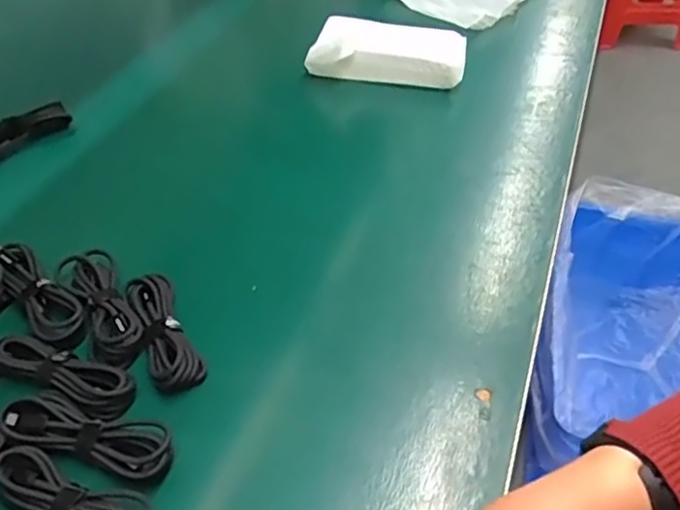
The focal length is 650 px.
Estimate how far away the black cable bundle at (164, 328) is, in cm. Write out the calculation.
Endpoints: (138, 277), (186, 390)
Physical size ≈ 9.0 cm
Apparent size = sqrt((186 - 138)^2 + (390 - 277)^2) = 123 px
Depth = focal length * physical size / apparent size = 650 * 9.0 / 123 = 47.6 cm
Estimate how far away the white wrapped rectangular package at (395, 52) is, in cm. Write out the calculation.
Endpoints: (309, 48), (465, 66)
Physical size ≈ 18.2 cm
Apparent size = sqrt((465 - 309)^2 + (66 - 48)^2) = 157 px
Depth = focal length * physical size / apparent size = 650 * 18.2 / 157 = 75.4 cm
